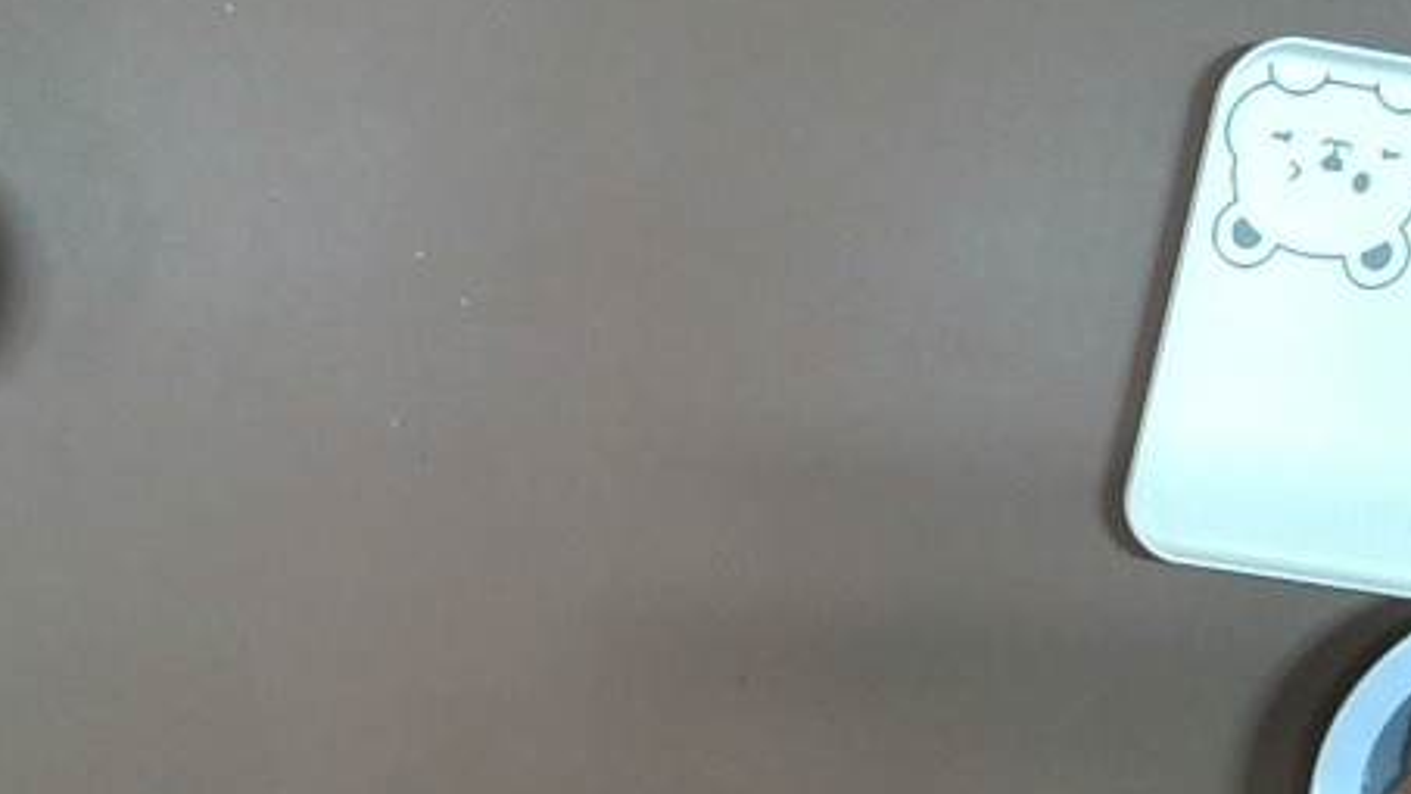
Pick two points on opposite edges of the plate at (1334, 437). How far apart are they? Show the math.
Actual size ~ 26.7 cm
Edges: (1322, 581), (1401, 57)
Size in pixels = sqrt((1401 - 1322)**2 + (581 - 57)**2) = 530 px
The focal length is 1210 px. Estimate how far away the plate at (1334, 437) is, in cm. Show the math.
Distance from the camera = focal length * actual size / size in pixels = 1210 * 26.7 / 530 = 61.0 cm
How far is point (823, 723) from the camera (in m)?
0.643
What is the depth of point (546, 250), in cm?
60.2
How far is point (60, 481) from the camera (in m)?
0.614
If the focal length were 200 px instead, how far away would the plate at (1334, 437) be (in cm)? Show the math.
Distance from the camera = focal length * actual size / size in pixels = 200 * 26.7 / 530 = 10.1 cm
